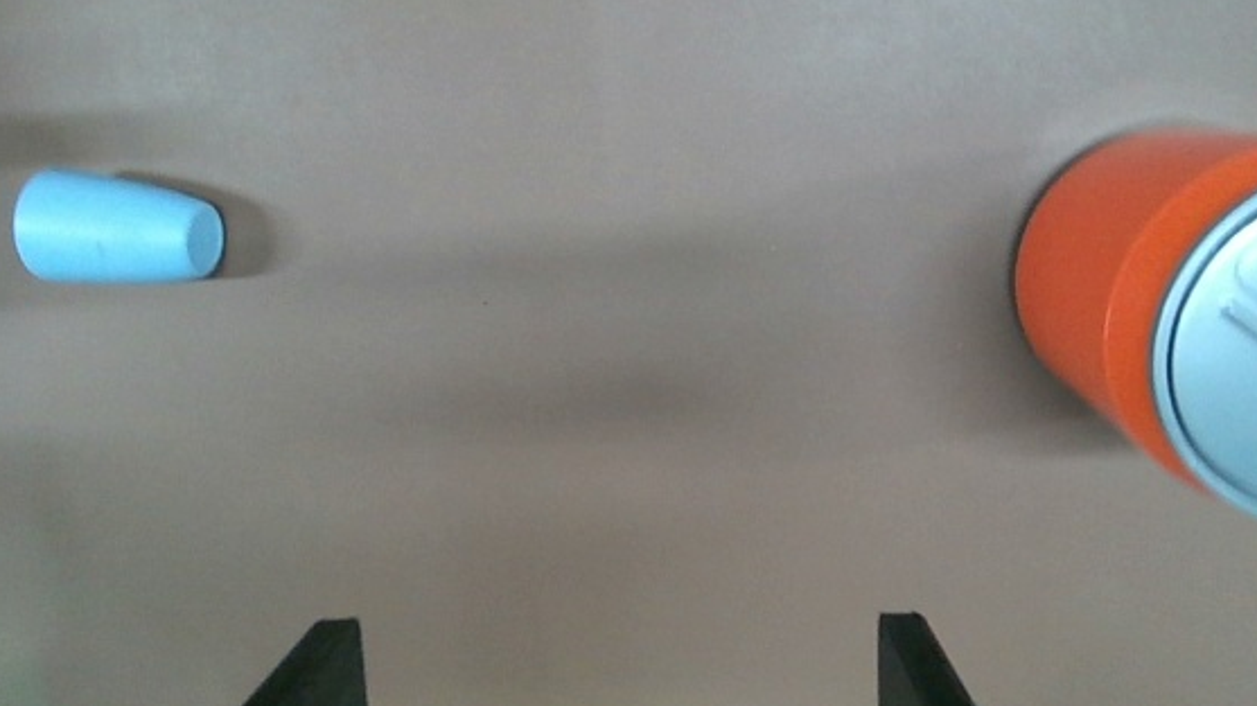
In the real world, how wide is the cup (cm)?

7.1

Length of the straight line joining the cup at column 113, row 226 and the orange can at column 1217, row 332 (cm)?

63.4

